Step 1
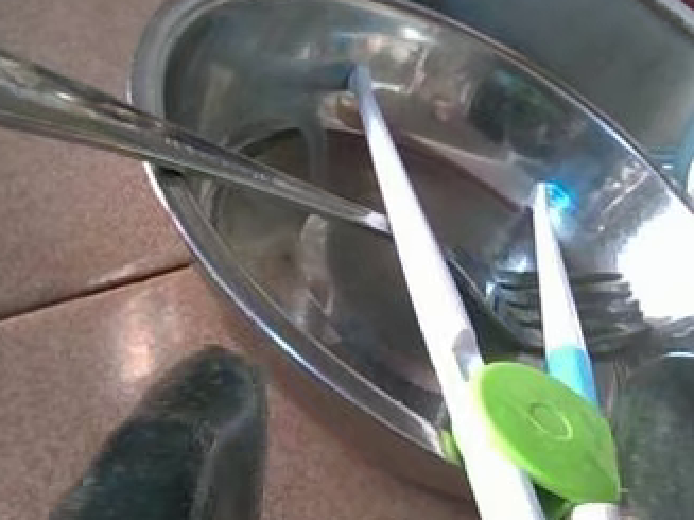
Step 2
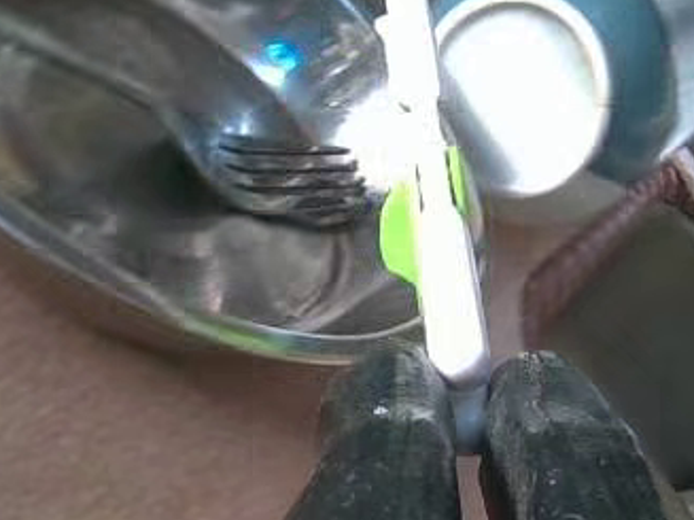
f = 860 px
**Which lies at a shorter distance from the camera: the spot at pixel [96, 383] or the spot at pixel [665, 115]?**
spot at pixel [96, 383]

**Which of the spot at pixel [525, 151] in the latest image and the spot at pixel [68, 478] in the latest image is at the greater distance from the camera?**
spot at pixel [525, 151] in the latest image

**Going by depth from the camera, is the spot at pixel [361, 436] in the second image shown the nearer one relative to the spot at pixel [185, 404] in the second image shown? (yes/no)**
Yes.

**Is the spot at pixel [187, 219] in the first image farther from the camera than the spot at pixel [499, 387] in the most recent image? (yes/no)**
Yes.

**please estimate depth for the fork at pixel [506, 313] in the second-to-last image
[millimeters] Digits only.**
192

